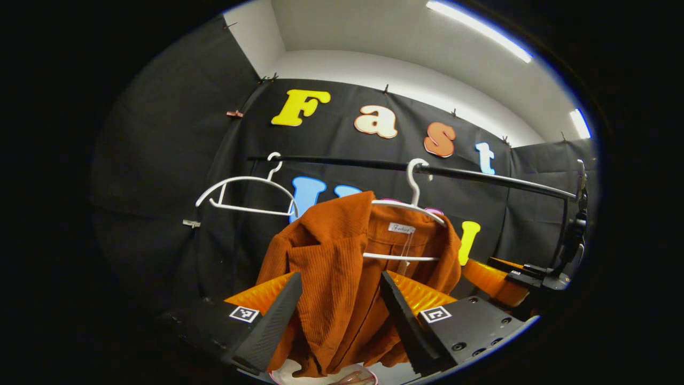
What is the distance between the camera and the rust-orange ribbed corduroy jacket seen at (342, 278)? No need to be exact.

19 centimetres

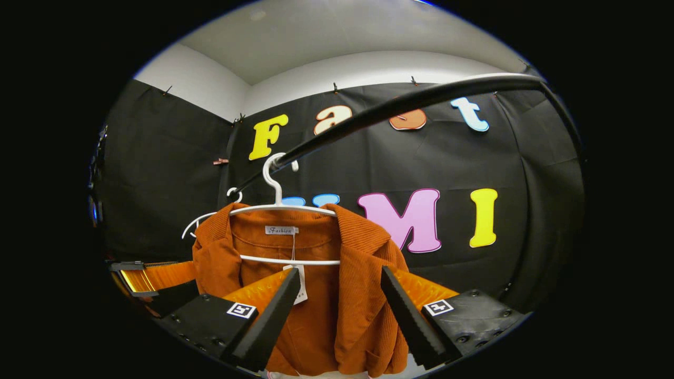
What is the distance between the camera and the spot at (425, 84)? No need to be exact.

70 centimetres

